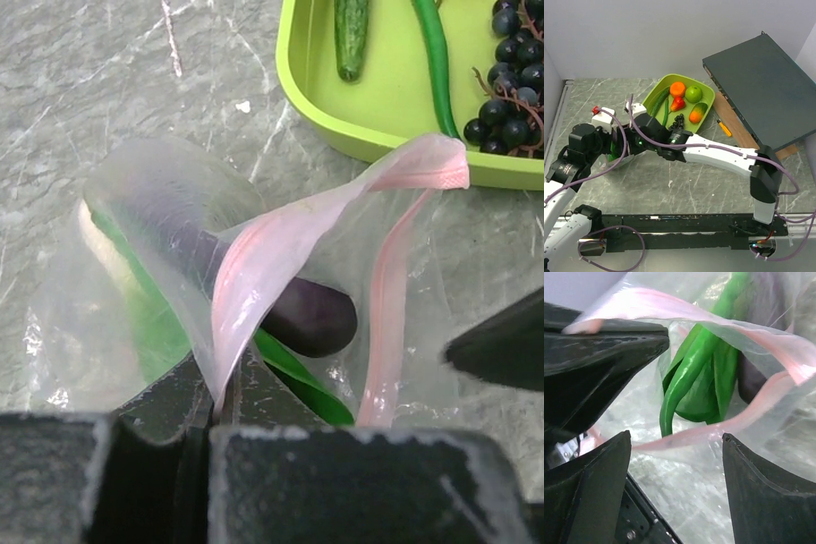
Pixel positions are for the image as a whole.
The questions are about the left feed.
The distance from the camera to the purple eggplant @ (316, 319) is ten inches.
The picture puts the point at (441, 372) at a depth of thirteen inches.
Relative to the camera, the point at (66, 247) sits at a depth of fifteen inches.
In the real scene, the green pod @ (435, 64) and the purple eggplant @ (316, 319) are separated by nine inches, point to point.
